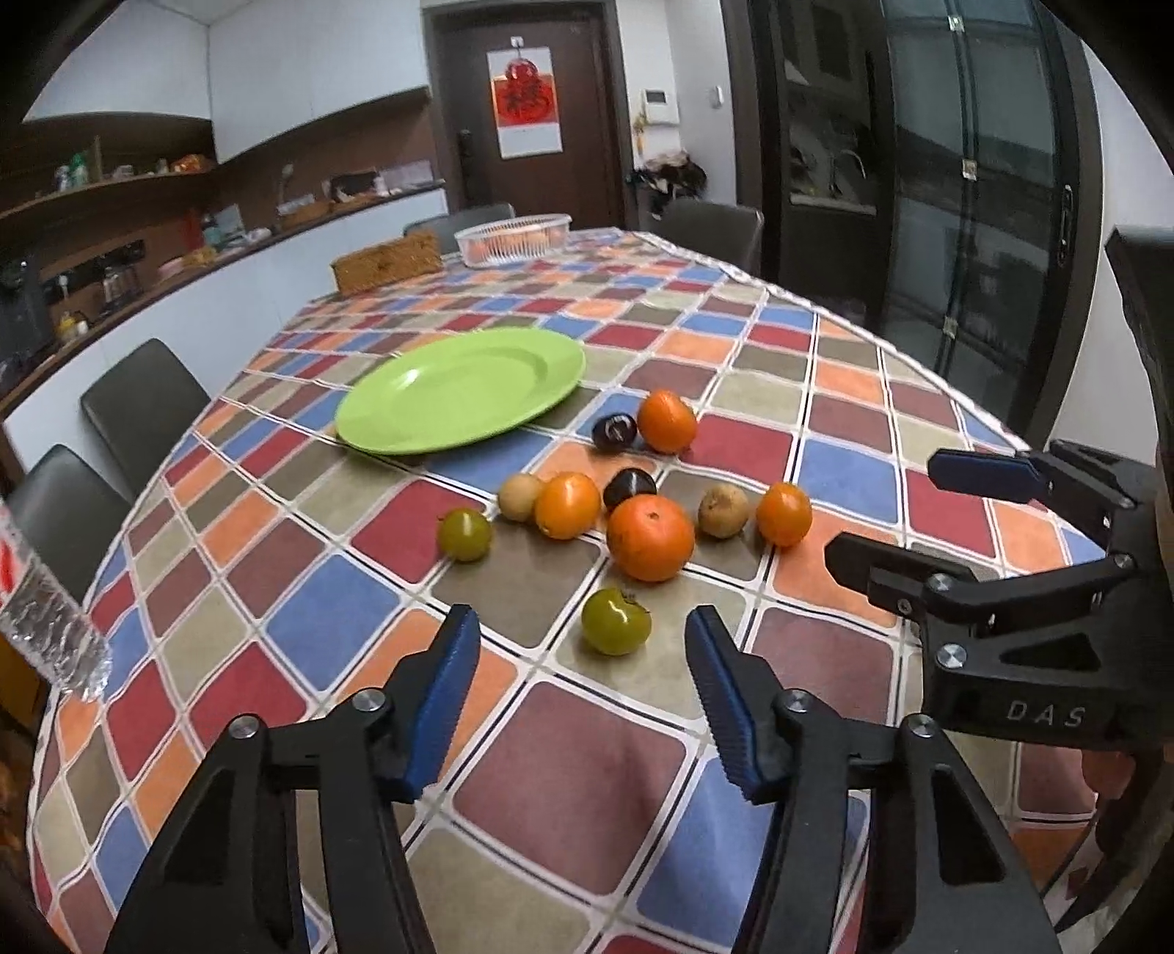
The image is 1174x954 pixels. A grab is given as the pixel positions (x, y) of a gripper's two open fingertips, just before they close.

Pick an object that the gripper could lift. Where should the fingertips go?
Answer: [[569, 563], [731, 556]]

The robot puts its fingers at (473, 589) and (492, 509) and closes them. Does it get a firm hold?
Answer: Yes

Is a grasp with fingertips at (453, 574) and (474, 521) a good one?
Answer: Yes

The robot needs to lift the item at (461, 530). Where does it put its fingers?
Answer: [[426, 563], [512, 529]]

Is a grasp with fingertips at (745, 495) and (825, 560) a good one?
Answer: Yes

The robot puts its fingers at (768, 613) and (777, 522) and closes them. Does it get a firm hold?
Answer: No

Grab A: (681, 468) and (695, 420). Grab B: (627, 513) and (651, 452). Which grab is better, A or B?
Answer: A

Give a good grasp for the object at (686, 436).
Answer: [[584, 437], [704, 437]]

